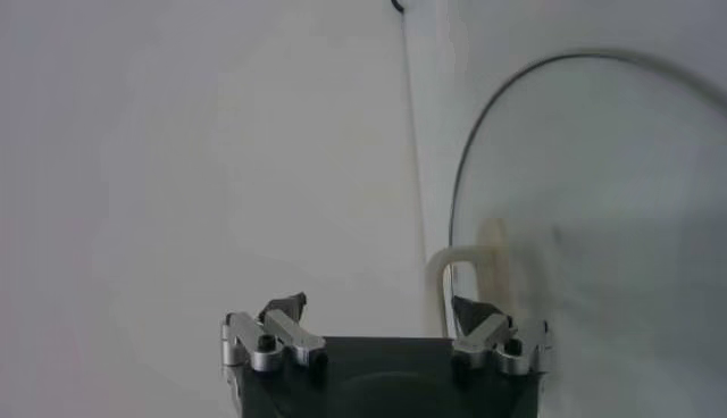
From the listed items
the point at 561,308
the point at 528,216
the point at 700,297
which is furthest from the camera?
the point at 528,216

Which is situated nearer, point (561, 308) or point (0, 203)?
point (561, 308)

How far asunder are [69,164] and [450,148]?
1.424ft

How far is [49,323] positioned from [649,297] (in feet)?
1.79

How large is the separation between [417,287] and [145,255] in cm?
32.1

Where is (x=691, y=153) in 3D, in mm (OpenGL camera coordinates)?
(108, 19, -122)

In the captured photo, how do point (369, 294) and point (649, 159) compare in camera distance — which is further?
point (369, 294)

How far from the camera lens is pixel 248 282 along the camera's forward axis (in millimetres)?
437

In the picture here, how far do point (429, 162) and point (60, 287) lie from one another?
17.23 inches

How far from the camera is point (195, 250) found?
0.44 meters

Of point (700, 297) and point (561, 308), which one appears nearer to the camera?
point (700, 297)

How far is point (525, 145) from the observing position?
0.22 metres

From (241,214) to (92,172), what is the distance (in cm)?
18.0

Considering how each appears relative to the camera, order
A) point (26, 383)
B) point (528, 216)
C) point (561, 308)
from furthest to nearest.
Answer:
point (26, 383), point (528, 216), point (561, 308)

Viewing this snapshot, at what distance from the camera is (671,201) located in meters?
0.13

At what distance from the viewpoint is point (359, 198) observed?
0.46 meters

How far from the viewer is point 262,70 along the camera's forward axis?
0.46m

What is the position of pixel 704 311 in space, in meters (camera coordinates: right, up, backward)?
(0.114, -0.034, -0.124)

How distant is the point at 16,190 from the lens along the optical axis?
426 millimetres

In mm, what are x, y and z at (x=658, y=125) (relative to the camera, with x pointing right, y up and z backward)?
(105, 31, -133)

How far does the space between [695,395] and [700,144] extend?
87 millimetres

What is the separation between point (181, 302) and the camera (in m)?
0.43

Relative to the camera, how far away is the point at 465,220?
320 millimetres
